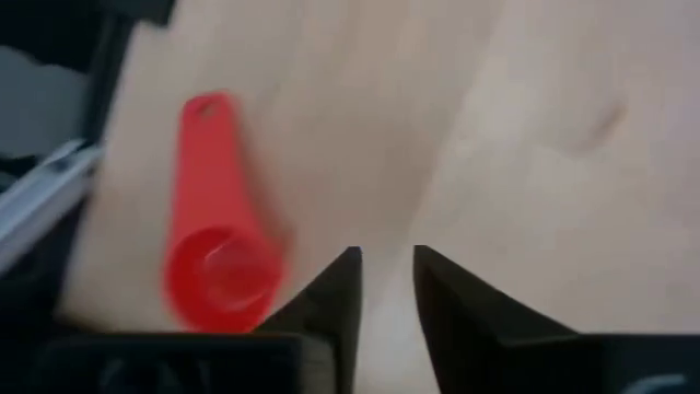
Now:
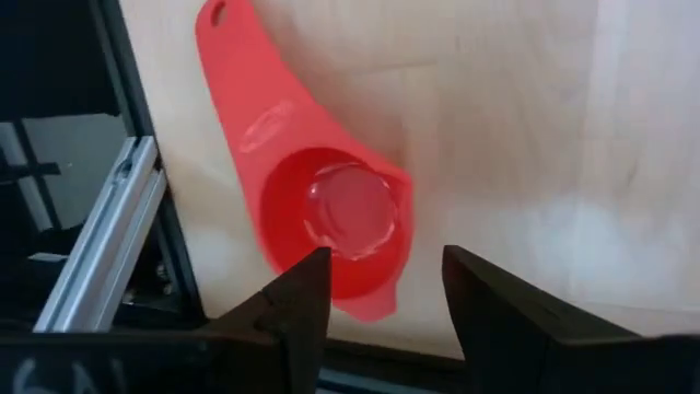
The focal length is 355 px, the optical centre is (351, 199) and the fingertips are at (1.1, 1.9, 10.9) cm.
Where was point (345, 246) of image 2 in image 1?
[220, 298]
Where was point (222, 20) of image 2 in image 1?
[207, 113]
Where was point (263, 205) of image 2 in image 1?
[179, 249]
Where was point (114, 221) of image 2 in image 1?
[34, 206]
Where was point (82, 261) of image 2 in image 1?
out of view
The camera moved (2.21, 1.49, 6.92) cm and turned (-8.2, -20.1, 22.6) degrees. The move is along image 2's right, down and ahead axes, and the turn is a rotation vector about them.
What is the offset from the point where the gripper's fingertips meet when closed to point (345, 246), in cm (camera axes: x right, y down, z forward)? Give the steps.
Match in image 1: (220, 298)
Lens distortion: small
Corrected for the turn = (220, 298) rotated by (8.2, 20.1, -22.6) degrees = (383, 258)
Disparity in x = 383 − 345 = 38 px
Pixels from centre = 383 − 351 = 32 px
Depth = (focal length × move right − pixels from centre × move ahead) ÷ disparity = (355 × 2.21 − 32 × 6.92) ÷ 38 = (784.55 − 221.44) ÷ 38 = 563.11 ÷ 38 = 14.8 cm
Right of the camera = (x − centre x) × depth ÷ focal length = (345 − 351) × 14.8 ÷ 355 = -0.3 cm
Down from the camera = (y − centre y) × depth ÷ focal length = (246 − 199) × 14.8 ÷ 355 = 2.0 cm
From the fingertips = (right, down, depth) − fingertips = (-0.3, 2.0, 14.8) − (1.1, 1.9, 10.9) = (-1.4, 0.1, 3.9) cm
Is that point where the fingertips would close? no
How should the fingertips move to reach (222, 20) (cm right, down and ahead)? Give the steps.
Match in image 1: (207, 113)
Lens distortion: small
Corrected for the turn = (207, 113) rotated by (8.2, 20.1, -22.6) degrees = (304, 104)
Disparity in y = 104 − 20 = 84 px
Pixels from centre = 104 − 199 = -95 px
Depth = (focal length × move down − pixels from centre × move ahead) ÷ disparity = (355 × 1.49 − (-95) × 6.92) ÷ 84 = (528.95 − (-657.4)) ÷ 84 = 1186.35 ÷ 84 = 14.1 cm
Right of the camera = (x − centre x) × depth ÷ focal length = (222 − 351) × 14.1 ÷ 355 = -5.1 cm
Down from the camera = (y − centre y) × depth ÷ focal length = (20 − 199) × 14.1 ÷ 355 = -7.1 cm
From the fingertips = (right, down, depth) − fingertips = (-5.1, -7.1, 14.1) − (1.1, 1.9, 10.9) = (-6.2, -9.0, 3.2) cm
Is that point where the fingertips would close? no
